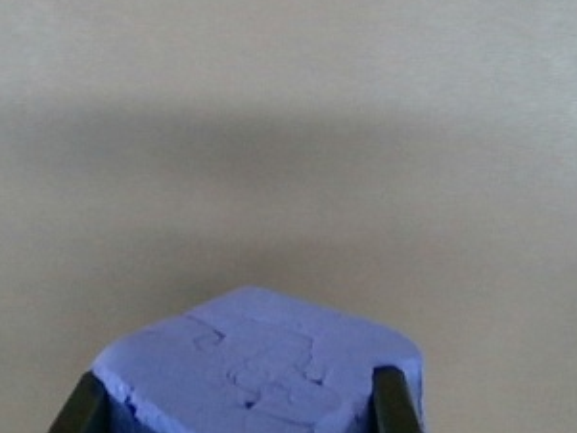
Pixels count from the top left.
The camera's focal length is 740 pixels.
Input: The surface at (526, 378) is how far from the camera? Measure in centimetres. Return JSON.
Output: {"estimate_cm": 32.6}
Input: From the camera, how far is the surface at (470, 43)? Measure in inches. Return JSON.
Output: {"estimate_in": 12.2}
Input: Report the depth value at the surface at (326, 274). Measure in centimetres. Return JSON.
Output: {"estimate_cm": 33.7}
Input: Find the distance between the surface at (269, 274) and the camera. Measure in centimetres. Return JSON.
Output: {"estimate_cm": 34.2}
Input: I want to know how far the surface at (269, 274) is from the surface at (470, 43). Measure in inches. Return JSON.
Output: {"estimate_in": 5.3}
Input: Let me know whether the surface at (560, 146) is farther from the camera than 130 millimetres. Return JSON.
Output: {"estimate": true}
